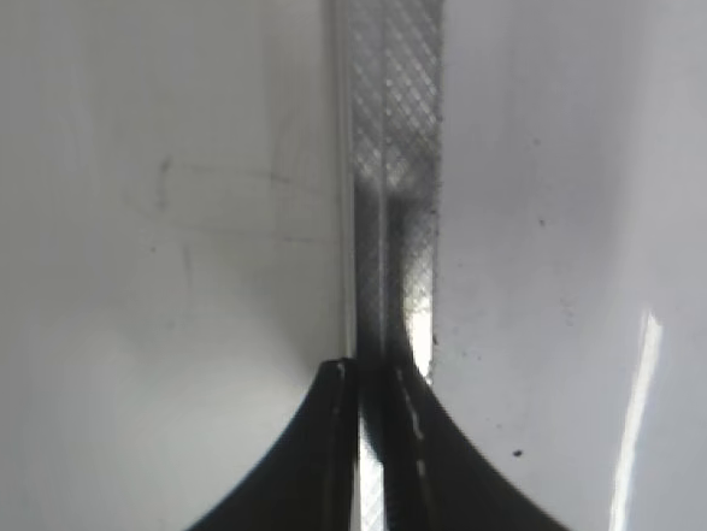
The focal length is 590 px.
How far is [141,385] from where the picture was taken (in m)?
0.13

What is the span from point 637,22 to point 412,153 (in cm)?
4.7

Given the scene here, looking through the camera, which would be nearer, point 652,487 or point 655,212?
point 655,212

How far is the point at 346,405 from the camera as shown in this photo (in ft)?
0.33

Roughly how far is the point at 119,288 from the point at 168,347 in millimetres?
16

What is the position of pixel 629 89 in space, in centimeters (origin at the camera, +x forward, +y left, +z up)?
(11.3, -5.2, 3.3)

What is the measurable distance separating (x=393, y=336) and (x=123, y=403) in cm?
5.9

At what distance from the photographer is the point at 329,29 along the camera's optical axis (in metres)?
0.10

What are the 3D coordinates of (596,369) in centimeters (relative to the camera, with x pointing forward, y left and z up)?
(13.4, -5.4, -2.3)

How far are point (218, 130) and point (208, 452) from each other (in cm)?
7.1

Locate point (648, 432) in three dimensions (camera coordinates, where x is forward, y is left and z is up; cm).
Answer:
(14.2, -6.9, -3.9)

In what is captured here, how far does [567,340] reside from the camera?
13.0cm

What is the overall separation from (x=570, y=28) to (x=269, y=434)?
10.3 cm

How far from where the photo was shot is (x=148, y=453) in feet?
0.43

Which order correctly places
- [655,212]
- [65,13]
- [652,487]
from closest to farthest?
[65,13]
[655,212]
[652,487]

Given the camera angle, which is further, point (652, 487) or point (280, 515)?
point (652, 487)

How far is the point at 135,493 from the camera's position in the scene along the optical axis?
0.442 feet

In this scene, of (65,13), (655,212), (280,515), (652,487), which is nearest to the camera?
(280,515)

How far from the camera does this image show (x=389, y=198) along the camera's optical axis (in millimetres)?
113

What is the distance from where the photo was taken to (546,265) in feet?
0.41

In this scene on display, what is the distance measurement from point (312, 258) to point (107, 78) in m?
0.05

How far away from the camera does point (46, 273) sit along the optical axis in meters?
0.12

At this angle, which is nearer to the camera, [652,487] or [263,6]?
[263,6]
